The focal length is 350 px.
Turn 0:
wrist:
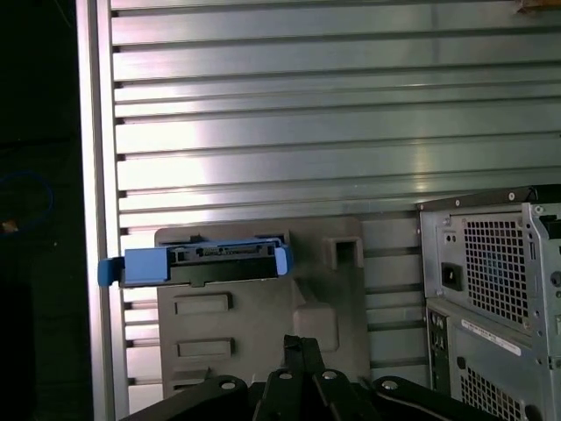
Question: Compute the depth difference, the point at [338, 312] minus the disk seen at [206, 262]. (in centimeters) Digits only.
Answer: 15.0

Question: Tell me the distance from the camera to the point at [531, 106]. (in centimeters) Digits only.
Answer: 38.5

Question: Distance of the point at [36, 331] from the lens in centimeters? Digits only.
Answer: 115.4

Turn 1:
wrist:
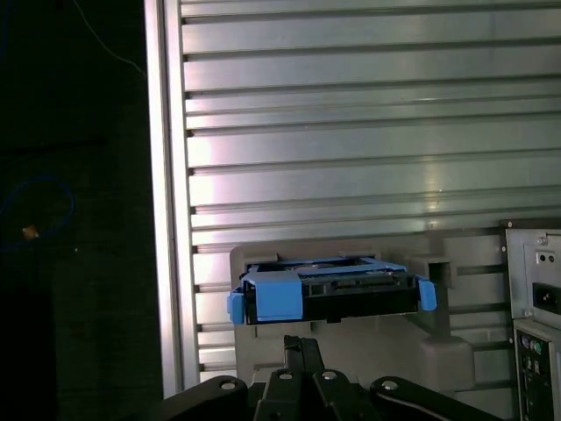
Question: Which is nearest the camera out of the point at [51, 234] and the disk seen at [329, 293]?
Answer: disk seen at [329, 293]

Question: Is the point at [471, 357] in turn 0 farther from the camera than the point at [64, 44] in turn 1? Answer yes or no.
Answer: No.

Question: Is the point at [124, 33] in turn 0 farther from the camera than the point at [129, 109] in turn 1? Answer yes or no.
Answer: No.

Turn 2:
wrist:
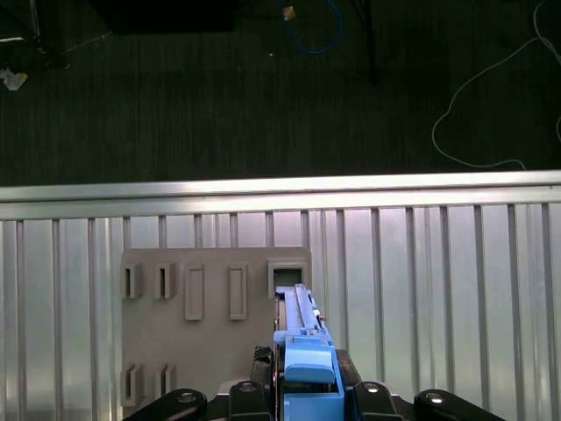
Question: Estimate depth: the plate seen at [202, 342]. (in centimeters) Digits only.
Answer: 37.6

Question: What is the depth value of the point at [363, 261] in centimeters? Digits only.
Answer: 39.1

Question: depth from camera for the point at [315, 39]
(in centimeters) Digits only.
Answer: 122.9

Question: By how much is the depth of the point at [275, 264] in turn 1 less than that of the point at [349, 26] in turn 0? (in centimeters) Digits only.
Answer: 6.4

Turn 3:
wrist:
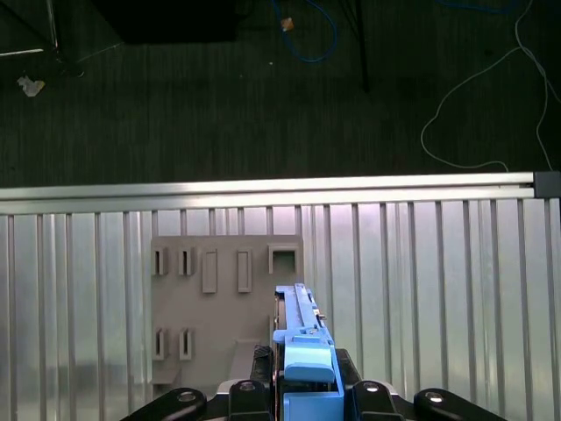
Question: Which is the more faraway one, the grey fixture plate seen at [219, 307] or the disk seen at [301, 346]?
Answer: grey fixture plate

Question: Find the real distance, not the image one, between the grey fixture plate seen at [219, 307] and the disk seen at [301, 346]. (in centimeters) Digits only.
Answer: 35.8

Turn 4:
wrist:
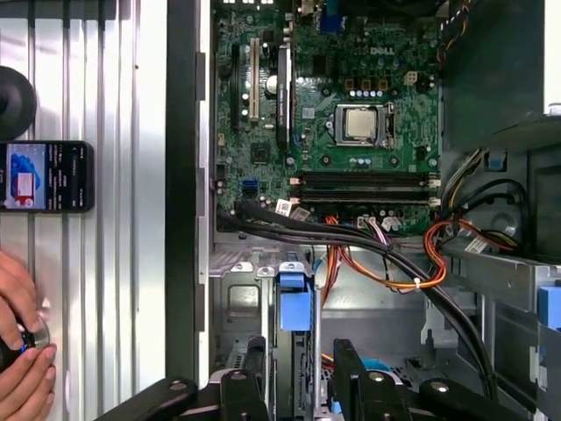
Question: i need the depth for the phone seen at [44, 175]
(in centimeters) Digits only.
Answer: 37.9

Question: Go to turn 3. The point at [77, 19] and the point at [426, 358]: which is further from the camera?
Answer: point at [77, 19]

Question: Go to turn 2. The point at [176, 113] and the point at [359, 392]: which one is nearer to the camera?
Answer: point at [359, 392]

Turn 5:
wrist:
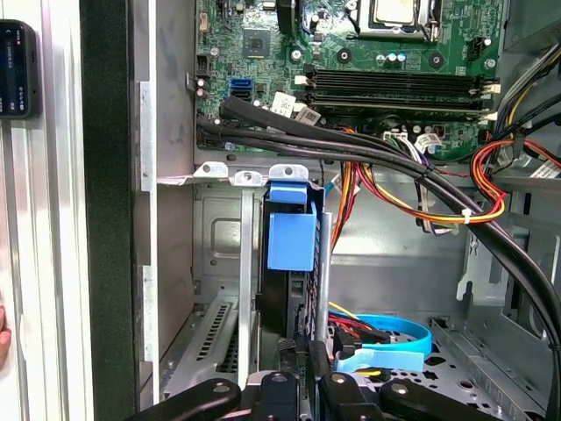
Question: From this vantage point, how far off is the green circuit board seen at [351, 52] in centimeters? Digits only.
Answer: 27.7

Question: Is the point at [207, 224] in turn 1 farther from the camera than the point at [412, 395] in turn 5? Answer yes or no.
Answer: Yes.

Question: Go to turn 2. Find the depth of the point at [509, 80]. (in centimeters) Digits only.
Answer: 125.7

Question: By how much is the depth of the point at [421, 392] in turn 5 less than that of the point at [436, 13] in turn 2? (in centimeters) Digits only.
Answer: 115.4

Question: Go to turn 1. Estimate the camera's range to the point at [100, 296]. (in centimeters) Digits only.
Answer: 114.8

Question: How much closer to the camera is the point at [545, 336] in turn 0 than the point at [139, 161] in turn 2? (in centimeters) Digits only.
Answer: 98.3

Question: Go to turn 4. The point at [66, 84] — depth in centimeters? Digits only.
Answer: 39.1

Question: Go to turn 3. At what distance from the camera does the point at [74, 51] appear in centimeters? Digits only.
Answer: 127.4

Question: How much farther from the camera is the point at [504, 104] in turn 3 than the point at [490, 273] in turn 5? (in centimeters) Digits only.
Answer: 109.0

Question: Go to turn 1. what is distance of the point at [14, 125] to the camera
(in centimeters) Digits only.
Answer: 116.0

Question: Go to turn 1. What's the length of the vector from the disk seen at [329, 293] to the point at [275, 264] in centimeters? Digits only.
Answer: 12.2

